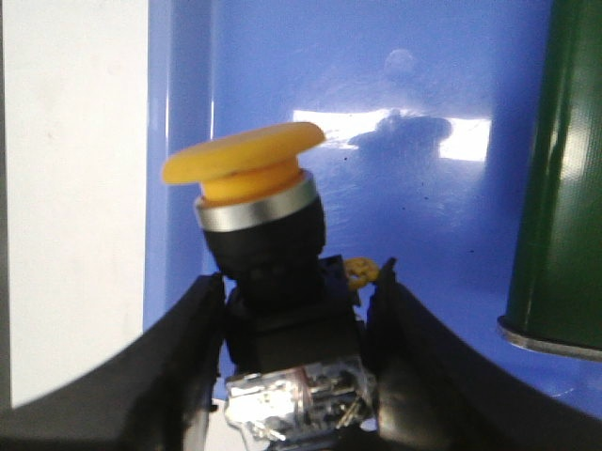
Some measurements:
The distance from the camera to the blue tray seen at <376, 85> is 252 mm.
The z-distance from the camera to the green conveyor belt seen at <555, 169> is 179 mm.
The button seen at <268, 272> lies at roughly 107 mm from the camera.
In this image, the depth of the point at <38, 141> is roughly 326 mm.
